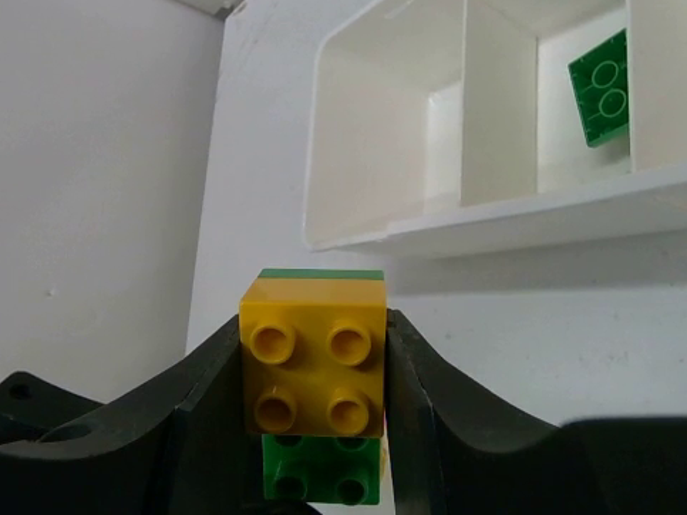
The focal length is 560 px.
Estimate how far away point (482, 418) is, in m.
0.08
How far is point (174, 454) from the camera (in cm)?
7.3
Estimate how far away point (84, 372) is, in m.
0.73
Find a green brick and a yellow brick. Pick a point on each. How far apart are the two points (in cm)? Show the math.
Green brick: pixel (306, 467), depth: about 14.7 cm
Yellow brick: pixel (310, 332), depth: about 12.1 cm
Difference in the image plane: about 3.9 cm
Depth difference = 14.7 - 12.1 = 2.6 cm
Total distance = sqrt(difference in the image plane^2 + depth difference^2) = sqrt(3.9^2 + 2.6^2) = 4.7 cm
